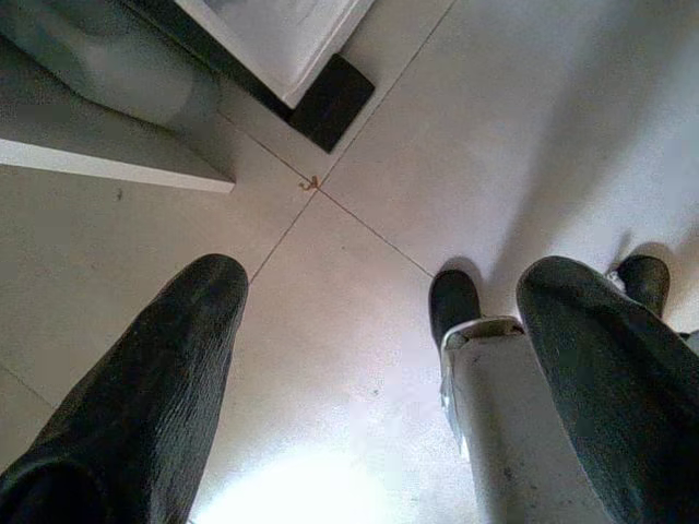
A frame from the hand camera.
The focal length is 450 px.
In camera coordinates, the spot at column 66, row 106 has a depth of 44cm.
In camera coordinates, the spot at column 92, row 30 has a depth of 43cm.
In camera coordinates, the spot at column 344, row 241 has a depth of 65cm.
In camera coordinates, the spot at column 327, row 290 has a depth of 66cm.
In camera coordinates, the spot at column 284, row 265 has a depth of 67cm.
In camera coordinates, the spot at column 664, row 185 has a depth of 58cm.
